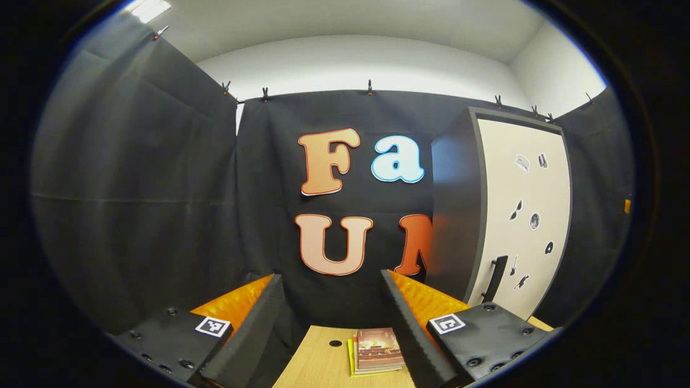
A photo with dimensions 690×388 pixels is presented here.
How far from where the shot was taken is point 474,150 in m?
0.381

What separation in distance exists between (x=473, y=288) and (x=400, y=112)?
0.902 m

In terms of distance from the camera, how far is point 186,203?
1.700 ft

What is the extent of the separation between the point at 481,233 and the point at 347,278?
0.671 meters

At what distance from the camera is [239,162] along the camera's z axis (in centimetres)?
86.8

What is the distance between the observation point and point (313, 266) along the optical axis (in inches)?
34.55

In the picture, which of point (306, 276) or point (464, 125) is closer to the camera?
point (464, 125)

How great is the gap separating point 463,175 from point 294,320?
1.166 m

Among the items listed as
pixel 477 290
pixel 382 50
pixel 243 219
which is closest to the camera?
pixel 477 290

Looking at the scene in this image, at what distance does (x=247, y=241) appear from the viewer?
851 millimetres

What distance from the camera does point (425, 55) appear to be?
111.2cm

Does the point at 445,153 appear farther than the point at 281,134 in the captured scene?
No

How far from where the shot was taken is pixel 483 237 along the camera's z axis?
1.155 feet

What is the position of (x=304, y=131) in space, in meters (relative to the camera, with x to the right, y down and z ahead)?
(-0.194, -0.346, 0.916)

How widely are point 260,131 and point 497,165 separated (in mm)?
1005

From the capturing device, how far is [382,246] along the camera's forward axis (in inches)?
33.01

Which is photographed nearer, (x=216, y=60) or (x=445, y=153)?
(x=445, y=153)

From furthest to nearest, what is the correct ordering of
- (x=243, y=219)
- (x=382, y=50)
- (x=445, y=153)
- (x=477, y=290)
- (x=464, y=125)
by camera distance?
(x=382, y=50), (x=243, y=219), (x=445, y=153), (x=464, y=125), (x=477, y=290)

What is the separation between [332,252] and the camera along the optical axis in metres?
0.874

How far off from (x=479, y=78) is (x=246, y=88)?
5.837 ft

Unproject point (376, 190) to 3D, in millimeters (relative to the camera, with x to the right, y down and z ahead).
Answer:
(136, -18, 868)

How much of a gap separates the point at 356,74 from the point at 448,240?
3.986 feet

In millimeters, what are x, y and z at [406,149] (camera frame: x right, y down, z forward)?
(284, -225, 873)
